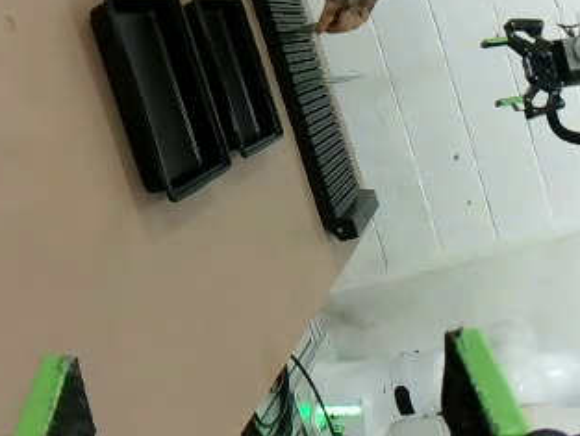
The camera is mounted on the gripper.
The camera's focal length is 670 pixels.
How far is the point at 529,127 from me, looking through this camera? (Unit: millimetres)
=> 2000 millimetres
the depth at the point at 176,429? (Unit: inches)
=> 21 inches
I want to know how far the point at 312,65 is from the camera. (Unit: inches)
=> 41 inches
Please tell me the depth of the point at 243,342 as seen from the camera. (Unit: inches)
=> 26 inches
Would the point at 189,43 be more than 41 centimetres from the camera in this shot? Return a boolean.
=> true
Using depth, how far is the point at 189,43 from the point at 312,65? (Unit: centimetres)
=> 42 centimetres
